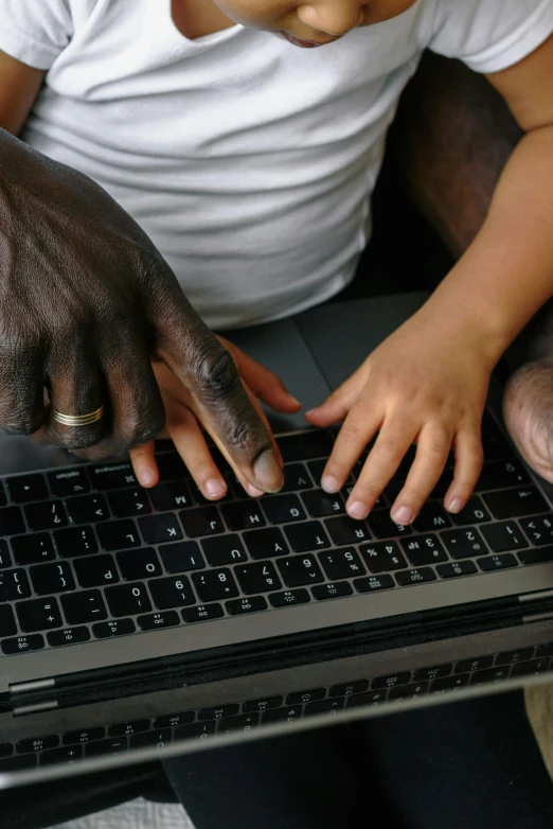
Taking depth into account, what's the distance between the spot at 117,244 and the gold ring at pixel 77,417?
[A] 3 centimeters
[B] 7 centimeters
[C] 4 centimeters
[B]
In three-dimensional space, how far apart are the black key at pixel 516,503 and the spot at 280,93?
[A] 44 centimeters
[B] 84 centimeters
[C] 160 centimeters
[D] 23 centimeters
[D]
In this picture, how far from the camera is the gold ring?
[A] 90 centimeters
[B] 60 centimeters
[B]
Estimate how far from the lens the black key at pixel 516,503 is.
[A] 15 centimeters
[B] 7 centimeters
[C] 31 centimeters
[D] 67 centimeters
[D]
Please report the distance between the lens and the spot at 120,359.
[A] 60 centimeters
[B] 34 centimeters
[A]
So which is further, the spot at 117,244 or the spot at 280,93?
[A] the spot at 117,244
[B] the spot at 280,93
[B]
What's the range from the camera to the spot at 42,680?
[A] 27 centimeters
[B] 57 centimeters
[C] 122 centimeters
[D] 262 centimeters
[B]
